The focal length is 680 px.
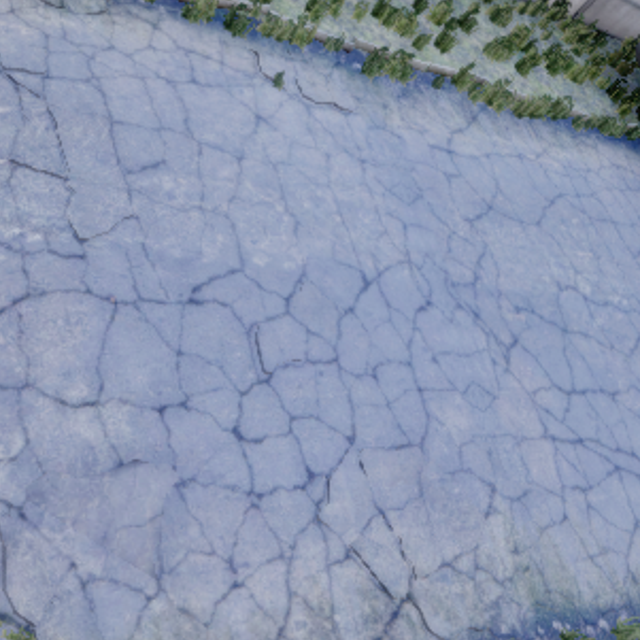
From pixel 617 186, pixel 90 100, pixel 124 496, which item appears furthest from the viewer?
pixel 617 186

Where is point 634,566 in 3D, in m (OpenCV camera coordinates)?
(3.63, 2.87, 8.18)

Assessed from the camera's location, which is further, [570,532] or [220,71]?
[220,71]

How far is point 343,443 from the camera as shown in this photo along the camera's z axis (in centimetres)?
690

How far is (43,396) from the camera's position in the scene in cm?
554

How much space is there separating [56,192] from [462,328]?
16.7ft

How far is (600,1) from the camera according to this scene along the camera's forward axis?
16.4m

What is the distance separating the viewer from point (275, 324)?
7167 mm

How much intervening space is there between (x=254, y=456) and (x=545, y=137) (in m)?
9.26

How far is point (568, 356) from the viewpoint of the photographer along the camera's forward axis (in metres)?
9.64

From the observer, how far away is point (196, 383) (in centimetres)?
635

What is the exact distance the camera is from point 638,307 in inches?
445

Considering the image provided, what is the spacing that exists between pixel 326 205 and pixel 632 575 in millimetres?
5646

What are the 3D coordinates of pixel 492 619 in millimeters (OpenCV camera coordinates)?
(1650, 2916, 6758)

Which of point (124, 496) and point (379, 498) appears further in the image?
point (379, 498)

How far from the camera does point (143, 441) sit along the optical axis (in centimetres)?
580

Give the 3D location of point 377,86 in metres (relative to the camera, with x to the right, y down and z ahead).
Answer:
(0.86, -3.67, 10.71)

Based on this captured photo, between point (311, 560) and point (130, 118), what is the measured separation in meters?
5.16

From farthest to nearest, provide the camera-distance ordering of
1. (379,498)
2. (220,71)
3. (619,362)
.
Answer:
(619,362) > (220,71) > (379,498)

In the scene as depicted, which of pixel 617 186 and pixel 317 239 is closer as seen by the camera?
pixel 317 239

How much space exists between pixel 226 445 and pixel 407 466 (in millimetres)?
2013

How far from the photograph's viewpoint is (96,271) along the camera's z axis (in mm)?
6404

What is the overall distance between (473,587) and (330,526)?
166cm
